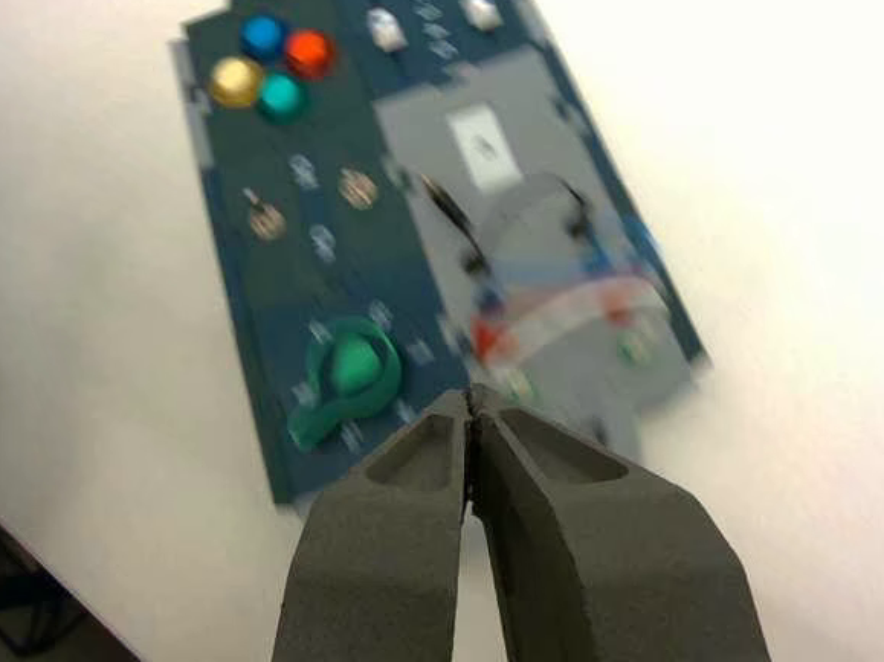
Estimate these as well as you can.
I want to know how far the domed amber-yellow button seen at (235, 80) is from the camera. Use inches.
15.2 in from the camera.
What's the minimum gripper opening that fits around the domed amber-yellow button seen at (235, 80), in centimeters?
Just about 3.1 cm.
